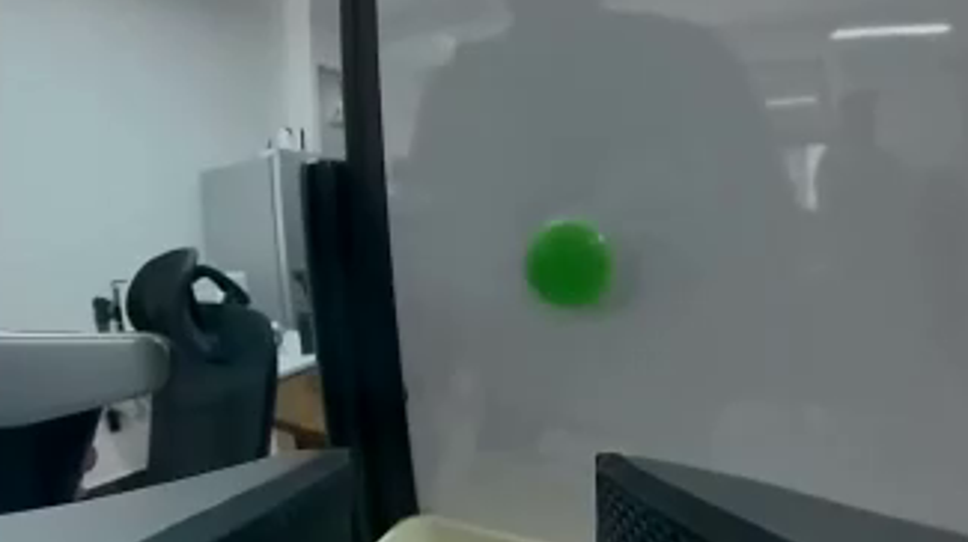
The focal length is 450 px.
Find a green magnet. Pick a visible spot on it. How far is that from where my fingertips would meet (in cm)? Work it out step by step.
Where the fingertips would meet: at (451, 439), depth ≈ 10.7 cm
Green magnet: at (564, 266), depth ≈ 15.1 cm
Forward = object depth − fingertip depth = 15.1 − 10.7 = 4.4 cm
Right of the fingertips ≈ 3.6 cm
Down from the fingertips ≈ -4.0 cm
Total distance = √(forward² + right² + down²) = √(4.4² + 3.6² + (-4.0)²) = 7.0 cm
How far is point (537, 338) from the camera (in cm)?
16.2
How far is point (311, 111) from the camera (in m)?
2.653
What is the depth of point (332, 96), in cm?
275.7
